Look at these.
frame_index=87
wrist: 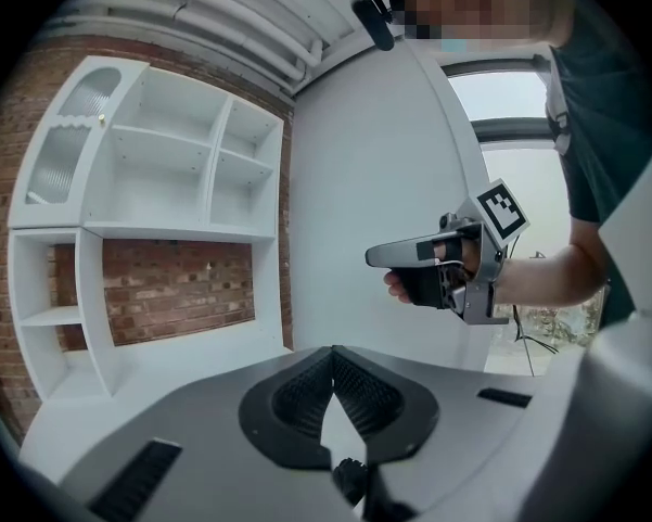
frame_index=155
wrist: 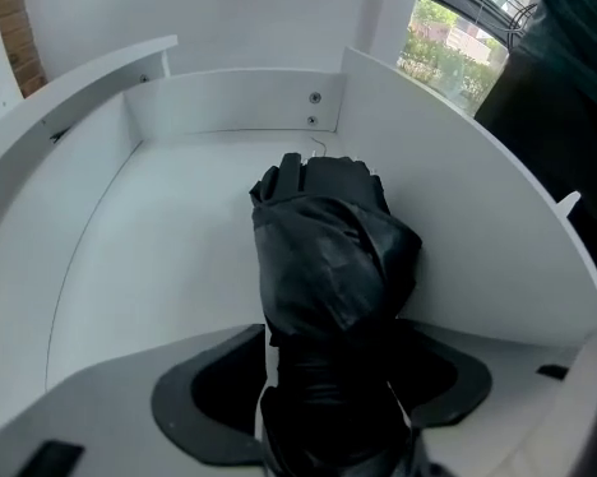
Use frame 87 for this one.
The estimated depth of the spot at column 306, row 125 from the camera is 107cm.
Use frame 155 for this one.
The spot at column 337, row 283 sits 8cm from the camera.
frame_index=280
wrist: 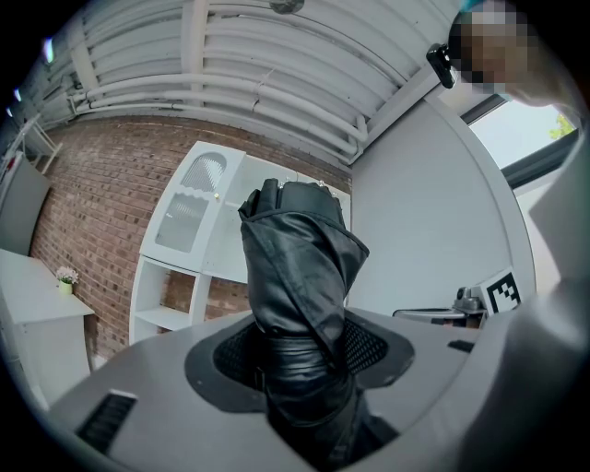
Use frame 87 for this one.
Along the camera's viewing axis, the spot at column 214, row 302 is 75cm out.
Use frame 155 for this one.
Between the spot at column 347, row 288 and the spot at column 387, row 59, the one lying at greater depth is the spot at column 387, row 59.
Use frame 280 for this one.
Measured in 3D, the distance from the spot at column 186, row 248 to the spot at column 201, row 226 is 11cm.
